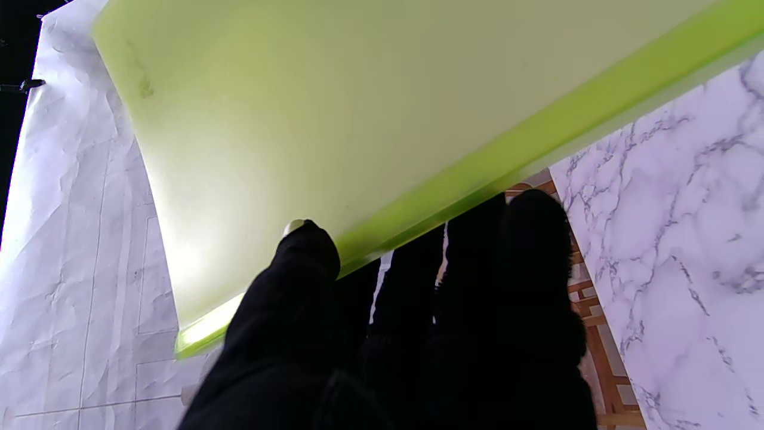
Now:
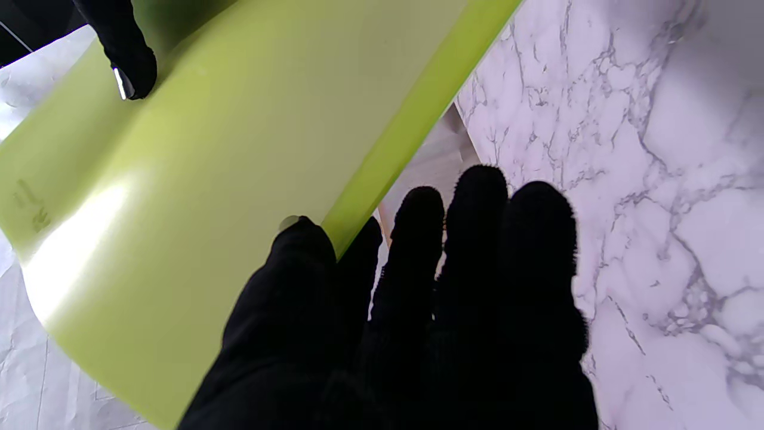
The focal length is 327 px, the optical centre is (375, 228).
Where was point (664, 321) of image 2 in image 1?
[739, 278]
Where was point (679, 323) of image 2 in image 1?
[758, 278]
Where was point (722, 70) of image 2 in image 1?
out of view
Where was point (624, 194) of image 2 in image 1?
[710, 142]
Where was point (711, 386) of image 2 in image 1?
out of view
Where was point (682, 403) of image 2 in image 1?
[747, 364]
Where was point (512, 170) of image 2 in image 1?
hidden
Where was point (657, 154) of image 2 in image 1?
[760, 92]
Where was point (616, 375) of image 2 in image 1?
[669, 340]
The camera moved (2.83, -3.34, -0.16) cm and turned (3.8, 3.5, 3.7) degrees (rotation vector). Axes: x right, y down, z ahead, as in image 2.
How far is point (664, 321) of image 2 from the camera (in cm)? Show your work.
Same point in image 1: (739, 278)
Lens distortion: too large to triangulate
Depth by eye ≈ 22.7 cm
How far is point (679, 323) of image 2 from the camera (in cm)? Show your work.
Same point in image 1: (758, 278)
Lens distortion: too large to triangulate
Depth by eye ≈ 21.5 cm
